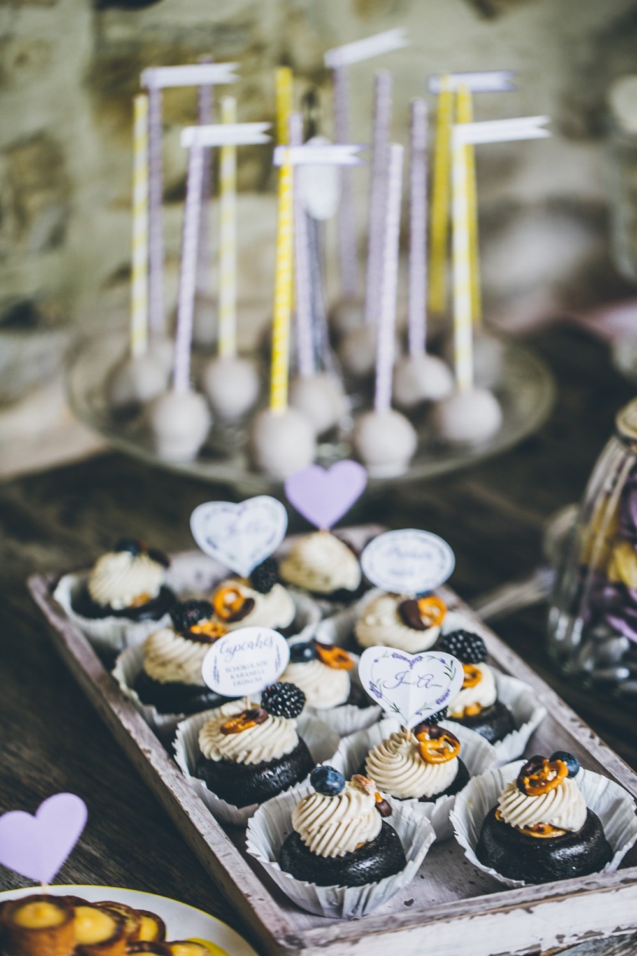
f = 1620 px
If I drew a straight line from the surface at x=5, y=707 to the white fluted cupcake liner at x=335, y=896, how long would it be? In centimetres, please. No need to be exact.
24 cm.

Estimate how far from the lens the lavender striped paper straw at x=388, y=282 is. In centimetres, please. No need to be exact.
94 cm.

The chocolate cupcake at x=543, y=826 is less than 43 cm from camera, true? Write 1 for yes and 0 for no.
0

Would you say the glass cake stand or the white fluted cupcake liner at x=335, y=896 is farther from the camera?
The glass cake stand.

